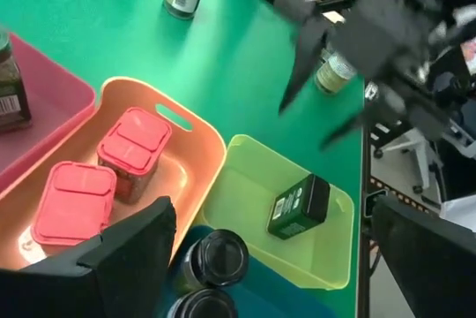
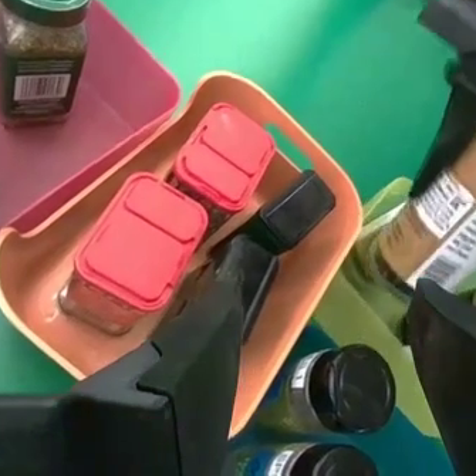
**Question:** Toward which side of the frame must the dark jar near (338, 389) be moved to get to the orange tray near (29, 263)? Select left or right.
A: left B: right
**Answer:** A

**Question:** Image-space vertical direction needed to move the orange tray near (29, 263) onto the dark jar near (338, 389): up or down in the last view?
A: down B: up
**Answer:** A

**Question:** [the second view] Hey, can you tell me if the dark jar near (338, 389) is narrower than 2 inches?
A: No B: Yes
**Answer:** B

